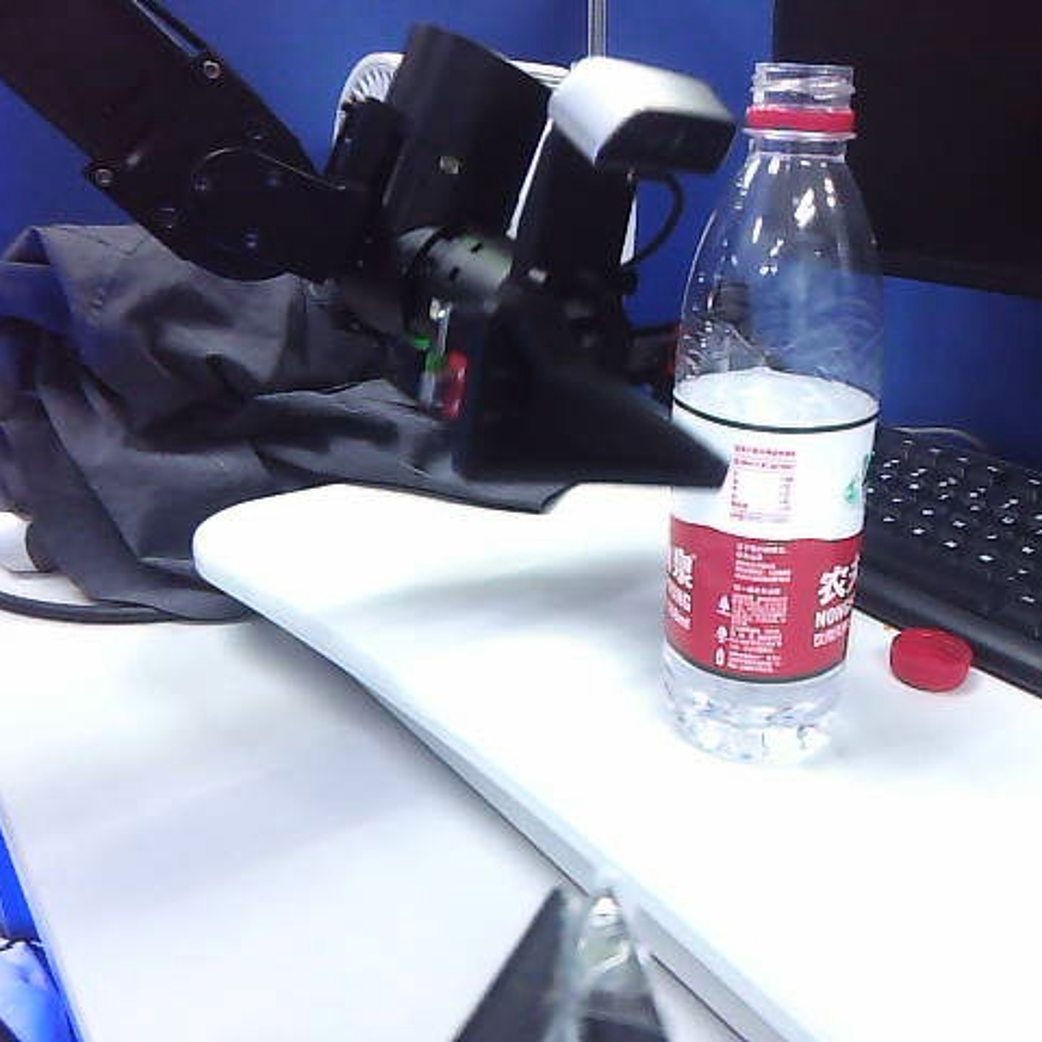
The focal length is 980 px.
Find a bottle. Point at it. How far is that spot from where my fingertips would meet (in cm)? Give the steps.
Where the fingertips would meet: at (578, 902), depth ~ 9.6 cm
Bottle: at (780, 346), depth ~ 29.0 cm
Forward = object depth - fingertip depth = 29.0 - 9.6 = 19.4 cm
Right of the fingertips ~ 4.1 cm
Down from the fingertips ~ -8.8 cm
Straight-line distance = sqrt(forward**2 + right**2 + down**2) = sqrt(19.4**2 + 4.1**2 + (-8.8)**2) = 21.7 cm
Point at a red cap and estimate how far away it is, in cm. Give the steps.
Location: (930, 661)
Edge pixels: (892, 654), (969, 665)
Span in the image = sqrt((969 - 892)**2 + (665 - 654)**2) = 78 px
True span ~ 3.1 cm
Distance = focal length * true span / span in the image = 980 * 3.1 / 78 = 38.9 cm
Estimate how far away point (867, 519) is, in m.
0.506
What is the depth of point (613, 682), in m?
0.396
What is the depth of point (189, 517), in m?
0.555
